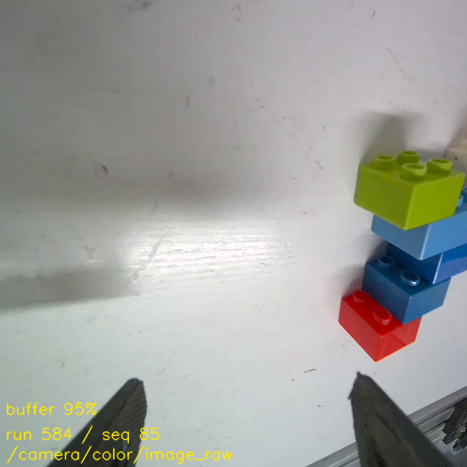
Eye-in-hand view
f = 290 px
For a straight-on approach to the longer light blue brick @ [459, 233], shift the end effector 10.1 centimetres right and 2.3 centimetres up.
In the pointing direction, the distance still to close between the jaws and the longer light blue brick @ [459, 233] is 6.2 centimetres.
